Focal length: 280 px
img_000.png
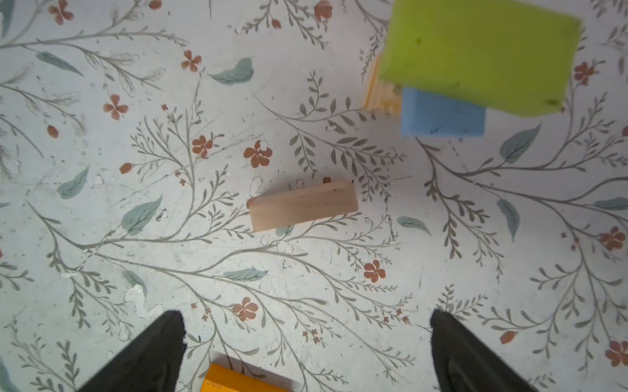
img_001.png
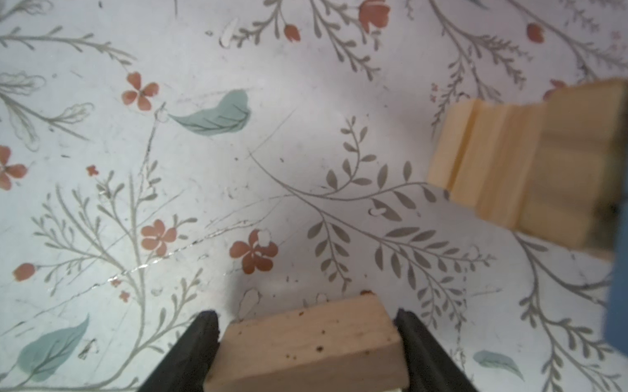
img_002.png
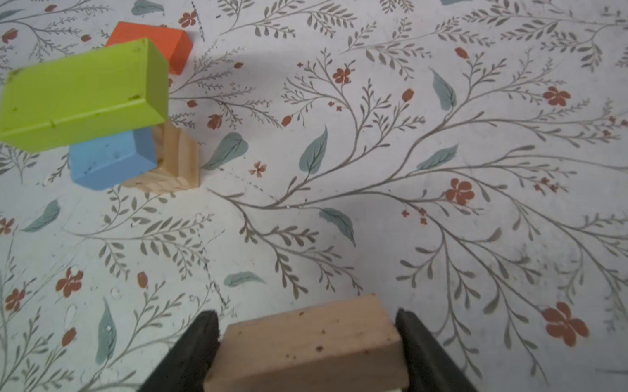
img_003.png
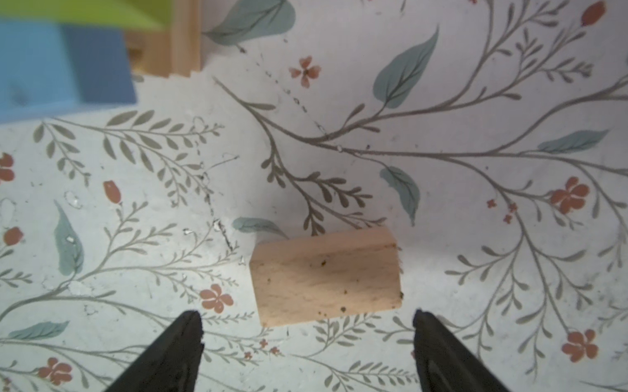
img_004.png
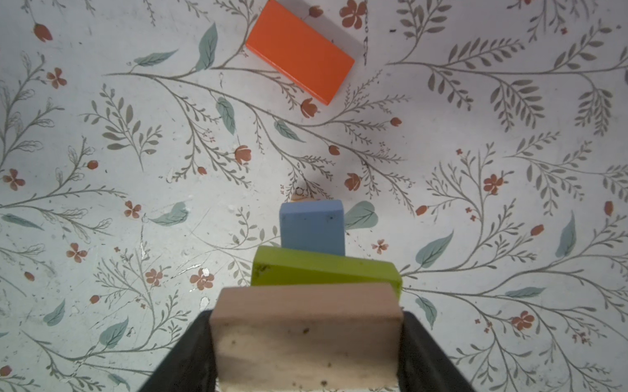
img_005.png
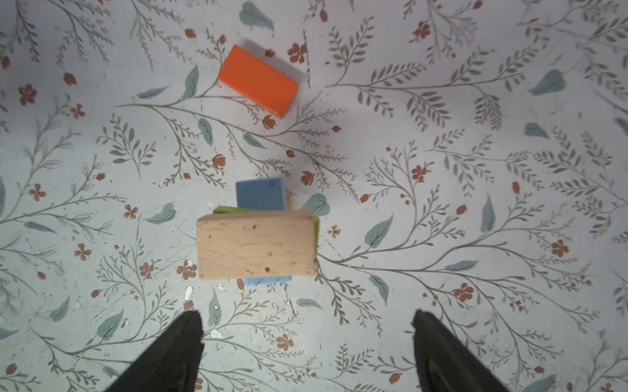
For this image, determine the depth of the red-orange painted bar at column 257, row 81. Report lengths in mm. It's about 216mm away.
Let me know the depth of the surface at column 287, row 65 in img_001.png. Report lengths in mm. Close to 97mm.
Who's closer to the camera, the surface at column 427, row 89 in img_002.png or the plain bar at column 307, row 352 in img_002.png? The plain bar at column 307, row 352 in img_002.png is in front.
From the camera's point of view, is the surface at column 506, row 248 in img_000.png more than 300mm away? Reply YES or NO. NO
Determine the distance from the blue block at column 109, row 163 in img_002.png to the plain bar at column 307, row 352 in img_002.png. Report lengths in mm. 99mm
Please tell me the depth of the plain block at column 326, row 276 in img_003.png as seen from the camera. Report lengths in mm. The plain block at column 326, row 276 in img_003.png sits about 114mm away.
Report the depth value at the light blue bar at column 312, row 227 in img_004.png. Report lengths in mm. Depth: 121mm.
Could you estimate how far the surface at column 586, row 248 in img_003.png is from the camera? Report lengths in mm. The surface at column 586, row 248 in img_003.png sits about 132mm away.
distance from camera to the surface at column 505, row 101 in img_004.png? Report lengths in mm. 180mm from the camera.
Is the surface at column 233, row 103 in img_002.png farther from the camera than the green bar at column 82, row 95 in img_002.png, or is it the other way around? That would be the surface at column 233, row 103 in img_002.png.
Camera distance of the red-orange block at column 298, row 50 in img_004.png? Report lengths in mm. Approximately 157mm.
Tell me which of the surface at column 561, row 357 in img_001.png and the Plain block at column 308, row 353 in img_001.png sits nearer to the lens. Pretty sure it's the Plain block at column 308, row 353 in img_001.png.
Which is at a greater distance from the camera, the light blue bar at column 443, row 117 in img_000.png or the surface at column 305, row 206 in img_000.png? The surface at column 305, row 206 in img_000.png is further away.
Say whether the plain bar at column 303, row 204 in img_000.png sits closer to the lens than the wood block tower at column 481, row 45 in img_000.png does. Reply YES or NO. NO
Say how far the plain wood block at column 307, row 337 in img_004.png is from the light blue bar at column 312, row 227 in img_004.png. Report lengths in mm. Just about 43mm.
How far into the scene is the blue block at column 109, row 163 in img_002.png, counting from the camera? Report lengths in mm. The depth is 107mm.
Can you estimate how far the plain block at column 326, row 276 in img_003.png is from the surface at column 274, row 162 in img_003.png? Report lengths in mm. approx 48mm
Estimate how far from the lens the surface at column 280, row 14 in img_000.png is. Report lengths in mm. Approximately 164mm.
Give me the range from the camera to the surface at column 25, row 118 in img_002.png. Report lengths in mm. Estimated at 98mm.
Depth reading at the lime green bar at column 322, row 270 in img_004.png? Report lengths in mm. It's 111mm away.
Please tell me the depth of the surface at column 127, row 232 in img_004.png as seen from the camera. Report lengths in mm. It's roughly 199mm from the lens.
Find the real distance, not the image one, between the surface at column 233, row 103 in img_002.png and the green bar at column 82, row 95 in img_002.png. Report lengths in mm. I'd say 106mm.
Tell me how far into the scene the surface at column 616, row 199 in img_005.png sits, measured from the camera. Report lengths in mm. 248mm.
